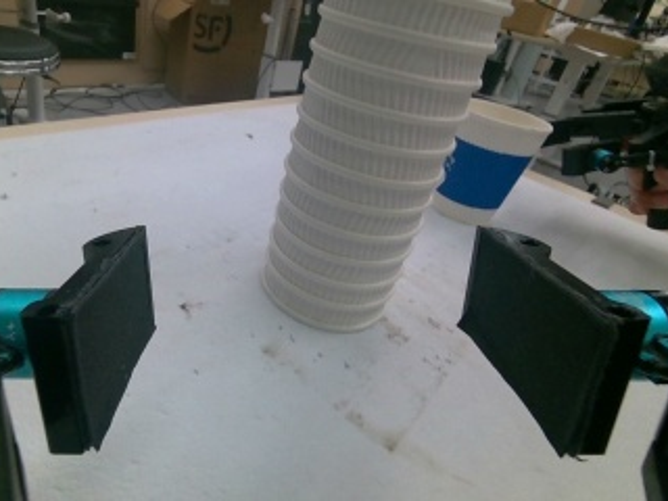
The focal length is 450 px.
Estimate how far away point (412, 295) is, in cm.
28.9
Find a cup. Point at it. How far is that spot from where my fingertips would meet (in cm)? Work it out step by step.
Where the fingertips would meet: pixel (308, 280), depth ≈ 11.4 cm
Cup: pixel (502, 132), depth ≈ 35.2 cm
Forward = object depth − fingertip depth = 35.2 − 11.4 = 23.8 cm
Right of the fingertips ≈ 17.2 cm
Down from the fingertips ≈ -10.0 cm
Distance = √(forward² + right² + down²) = √(23.8² + 17.2² + (-10.0)²) = 31.0 cm
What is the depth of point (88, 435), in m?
0.07
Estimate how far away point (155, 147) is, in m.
0.41
